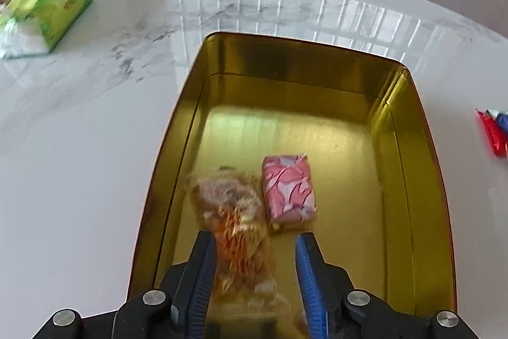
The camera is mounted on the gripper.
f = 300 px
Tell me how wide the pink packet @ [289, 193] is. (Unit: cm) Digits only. 3.1
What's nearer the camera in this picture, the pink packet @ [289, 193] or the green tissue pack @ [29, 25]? pink packet
